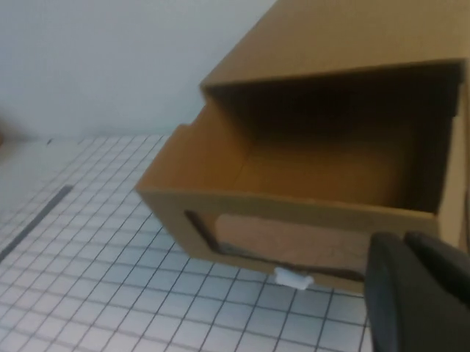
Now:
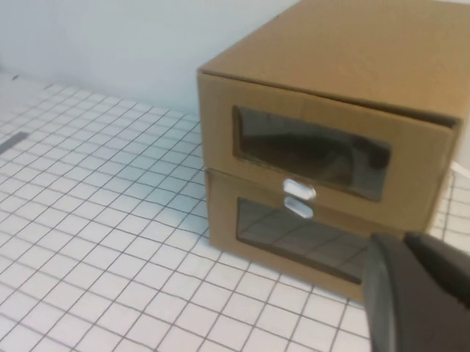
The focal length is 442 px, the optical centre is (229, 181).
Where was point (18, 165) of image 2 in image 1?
[69, 218]
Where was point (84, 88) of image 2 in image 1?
[112, 134]
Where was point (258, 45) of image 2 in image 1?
[256, 43]
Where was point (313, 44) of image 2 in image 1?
[309, 27]
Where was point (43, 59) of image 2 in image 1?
[70, 117]
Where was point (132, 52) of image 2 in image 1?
[147, 88]
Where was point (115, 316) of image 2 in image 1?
[186, 337]
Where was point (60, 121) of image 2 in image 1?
[98, 169]
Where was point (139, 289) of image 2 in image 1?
[202, 306]
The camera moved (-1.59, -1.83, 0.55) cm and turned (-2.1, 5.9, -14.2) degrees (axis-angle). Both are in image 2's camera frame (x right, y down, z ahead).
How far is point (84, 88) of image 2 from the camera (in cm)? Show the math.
Same point in image 1: (112, 134)
Lens distortion: small
With the camera's turn undone = (112, 134) rotated by (2.1, -5.9, 14.2) degrees = (79, 82)
Disparity in y = 82 - 88 = -6 px, too small to triangulate
Depth ~ 119.0 cm
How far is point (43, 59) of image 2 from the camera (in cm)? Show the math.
Same point in image 1: (70, 117)
Lens distortion: small
With the camera's turn undone = (70, 117) rotated by (2.1, -5.9, 14.2) degrees = (40, 53)
Disparity in y = 53 - 59 = -6 px, too small to triangulate
Depth ~ 120.2 cm
